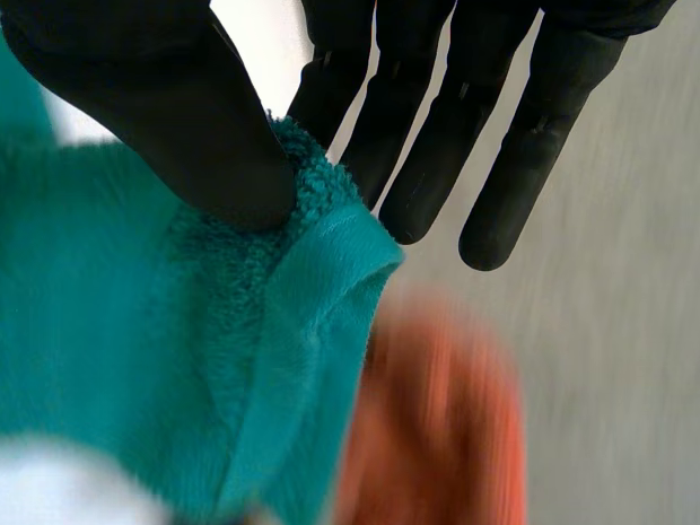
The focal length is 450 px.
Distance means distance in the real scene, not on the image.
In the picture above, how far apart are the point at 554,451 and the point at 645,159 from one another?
0.400 metres

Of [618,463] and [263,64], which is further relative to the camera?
[618,463]

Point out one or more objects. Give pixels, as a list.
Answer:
- green towel (127,327)
- orange cloth (442,442)

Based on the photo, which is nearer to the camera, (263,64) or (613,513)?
(263,64)

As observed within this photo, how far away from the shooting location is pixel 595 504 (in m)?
0.609

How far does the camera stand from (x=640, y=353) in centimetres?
56.5

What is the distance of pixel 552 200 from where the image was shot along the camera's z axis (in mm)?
567

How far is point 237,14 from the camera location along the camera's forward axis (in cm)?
44.7

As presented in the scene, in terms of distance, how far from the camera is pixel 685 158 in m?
0.519

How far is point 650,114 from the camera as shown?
522mm

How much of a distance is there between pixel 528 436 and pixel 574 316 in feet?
0.596

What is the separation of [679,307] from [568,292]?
0.415ft

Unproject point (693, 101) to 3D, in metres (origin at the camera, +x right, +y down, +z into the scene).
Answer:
(0.398, -0.187, 0.508)

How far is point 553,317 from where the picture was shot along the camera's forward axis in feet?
1.931

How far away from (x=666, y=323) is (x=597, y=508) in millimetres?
273

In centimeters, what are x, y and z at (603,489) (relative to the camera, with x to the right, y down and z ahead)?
(34.4, 30.8, 60.3)

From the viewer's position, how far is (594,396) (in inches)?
23.16
